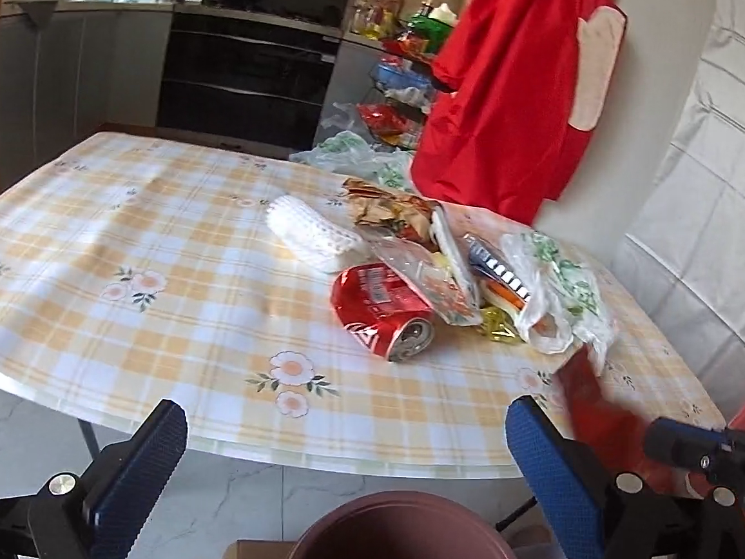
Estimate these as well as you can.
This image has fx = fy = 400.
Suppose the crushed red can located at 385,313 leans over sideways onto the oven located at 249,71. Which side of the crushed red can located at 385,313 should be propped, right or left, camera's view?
left

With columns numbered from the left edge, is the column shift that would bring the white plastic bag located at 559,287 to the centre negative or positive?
negative

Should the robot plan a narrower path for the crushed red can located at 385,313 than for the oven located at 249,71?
yes

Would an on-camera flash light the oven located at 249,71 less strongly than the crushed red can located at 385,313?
yes

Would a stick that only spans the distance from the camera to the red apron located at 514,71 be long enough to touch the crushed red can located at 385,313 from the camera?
yes

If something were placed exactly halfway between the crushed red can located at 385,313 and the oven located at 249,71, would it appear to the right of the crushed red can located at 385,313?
no

